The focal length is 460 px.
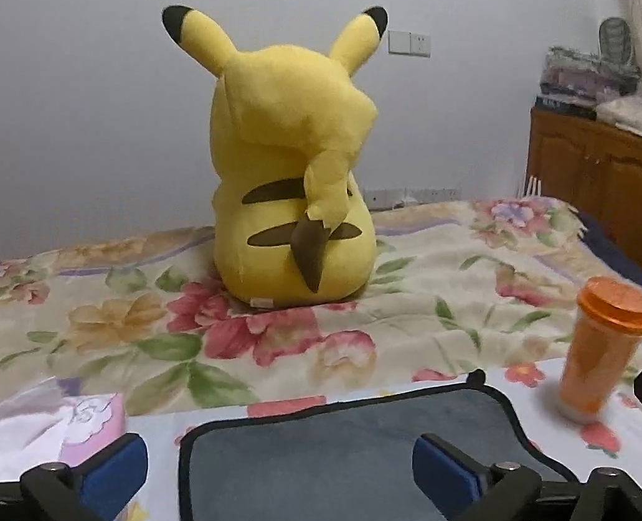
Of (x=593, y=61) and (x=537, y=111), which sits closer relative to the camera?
(x=593, y=61)

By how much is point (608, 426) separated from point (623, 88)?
65.48 inches

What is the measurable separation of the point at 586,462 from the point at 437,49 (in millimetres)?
1598

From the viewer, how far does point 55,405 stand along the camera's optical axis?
0.304 m

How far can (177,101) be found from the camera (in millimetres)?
1424

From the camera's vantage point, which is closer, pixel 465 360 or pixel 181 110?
pixel 465 360

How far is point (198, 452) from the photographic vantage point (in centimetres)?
34.8

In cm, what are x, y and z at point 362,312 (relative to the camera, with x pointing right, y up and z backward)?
(5.6, -7.0, -62.2)

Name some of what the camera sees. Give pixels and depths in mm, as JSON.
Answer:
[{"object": "yellow Pikachu plush", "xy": [295, 176], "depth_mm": 594}, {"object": "floral bedspread", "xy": [155, 338], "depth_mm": 561}, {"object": "towel", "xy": [311, 462], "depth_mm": 343}, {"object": "orange lidded cup", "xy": [603, 356], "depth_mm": 369}]

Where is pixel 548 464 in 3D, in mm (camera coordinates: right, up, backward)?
(192, -159, -321)

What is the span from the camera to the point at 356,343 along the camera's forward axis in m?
0.561

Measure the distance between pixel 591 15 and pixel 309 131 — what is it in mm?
1964

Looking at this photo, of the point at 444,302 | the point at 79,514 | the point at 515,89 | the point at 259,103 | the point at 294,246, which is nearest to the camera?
the point at 79,514

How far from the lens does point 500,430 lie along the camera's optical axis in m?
0.377

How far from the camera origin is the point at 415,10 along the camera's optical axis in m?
1.514

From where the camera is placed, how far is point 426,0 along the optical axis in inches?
59.32

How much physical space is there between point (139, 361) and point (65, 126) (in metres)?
1.187

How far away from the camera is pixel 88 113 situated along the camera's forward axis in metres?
1.347
